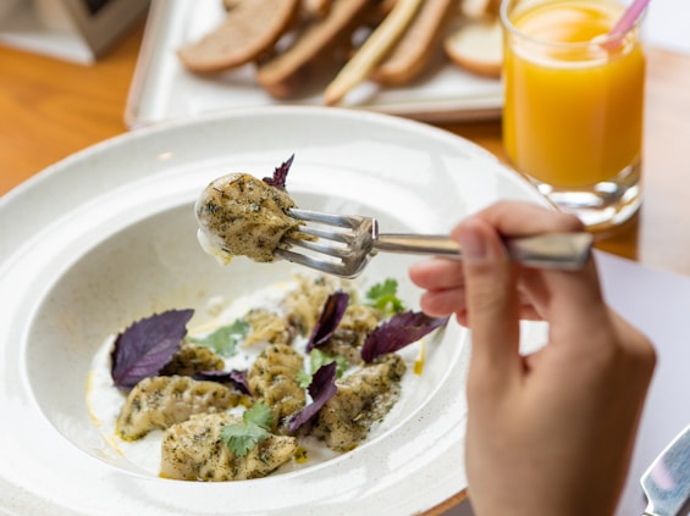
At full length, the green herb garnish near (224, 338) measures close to 3.0 cm.
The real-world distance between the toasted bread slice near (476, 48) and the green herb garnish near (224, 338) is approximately 26.1 cm.
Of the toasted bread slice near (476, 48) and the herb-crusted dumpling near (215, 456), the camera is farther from the toasted bread slice.
